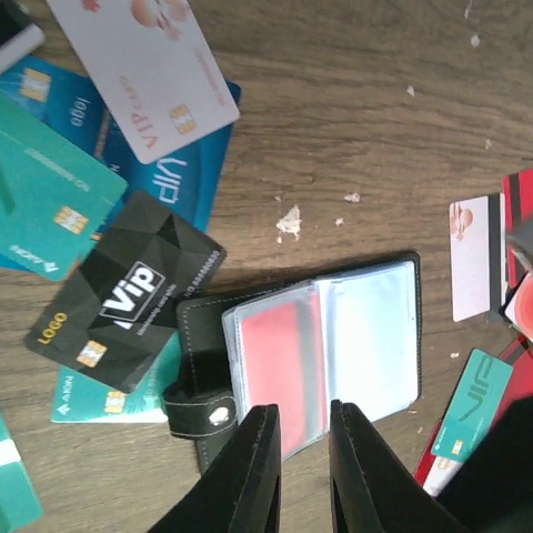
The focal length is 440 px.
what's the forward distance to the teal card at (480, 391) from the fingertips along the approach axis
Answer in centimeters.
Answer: 19.5 cm
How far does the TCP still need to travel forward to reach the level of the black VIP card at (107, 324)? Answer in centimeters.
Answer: 10.0 cm
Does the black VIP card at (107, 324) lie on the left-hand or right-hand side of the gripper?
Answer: left
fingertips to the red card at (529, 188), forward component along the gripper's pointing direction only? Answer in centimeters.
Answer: 25.0 cm
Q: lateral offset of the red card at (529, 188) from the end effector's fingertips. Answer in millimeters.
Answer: 170 mm to the right
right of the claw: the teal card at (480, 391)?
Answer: yes
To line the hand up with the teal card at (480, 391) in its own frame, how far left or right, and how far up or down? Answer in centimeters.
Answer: 13.7 cm to the right; 15.6 cm down
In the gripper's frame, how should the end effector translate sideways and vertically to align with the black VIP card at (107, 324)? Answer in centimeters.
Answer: 9.2 cm to the left; 3.6 cm down
